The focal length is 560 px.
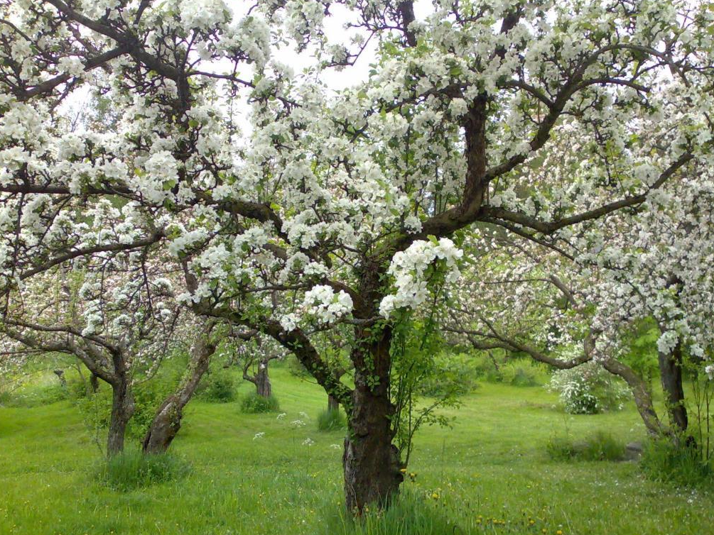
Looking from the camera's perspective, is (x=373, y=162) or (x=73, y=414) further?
(x=73, y=414)

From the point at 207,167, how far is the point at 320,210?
3.66 ft

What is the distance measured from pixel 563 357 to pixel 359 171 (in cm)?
2001

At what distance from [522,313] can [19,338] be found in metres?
11.3

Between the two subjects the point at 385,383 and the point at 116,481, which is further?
the point at 116,481

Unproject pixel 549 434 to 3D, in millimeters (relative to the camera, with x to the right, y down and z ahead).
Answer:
(6346, 5515, 18395)

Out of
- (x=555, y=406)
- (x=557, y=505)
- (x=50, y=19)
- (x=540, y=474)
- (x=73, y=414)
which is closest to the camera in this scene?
(x=50, y=19)

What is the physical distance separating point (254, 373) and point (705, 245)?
1848 centimetres

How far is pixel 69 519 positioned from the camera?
24.3 feet

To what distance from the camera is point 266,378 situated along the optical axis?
80.1ft

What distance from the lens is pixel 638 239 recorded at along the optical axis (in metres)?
9.46

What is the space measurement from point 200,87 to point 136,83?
588 mm

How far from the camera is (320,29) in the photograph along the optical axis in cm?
568

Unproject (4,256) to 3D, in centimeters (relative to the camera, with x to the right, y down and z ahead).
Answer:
(-303, -9, 479)

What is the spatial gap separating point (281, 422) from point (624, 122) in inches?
713

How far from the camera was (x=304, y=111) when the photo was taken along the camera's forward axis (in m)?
4.82

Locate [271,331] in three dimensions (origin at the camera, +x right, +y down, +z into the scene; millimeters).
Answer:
(-922, 695, 6035)

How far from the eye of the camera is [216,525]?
721cm

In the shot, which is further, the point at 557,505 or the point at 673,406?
the point at 673,406

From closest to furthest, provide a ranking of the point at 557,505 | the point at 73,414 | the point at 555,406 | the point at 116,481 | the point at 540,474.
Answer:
the point at 557,505 → the point at 116,481 → the point at 540,474 → the point at 73,414 → the point at 555,406

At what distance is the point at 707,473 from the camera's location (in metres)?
9.86

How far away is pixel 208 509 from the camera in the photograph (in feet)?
26.1

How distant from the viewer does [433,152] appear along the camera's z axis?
598 cm
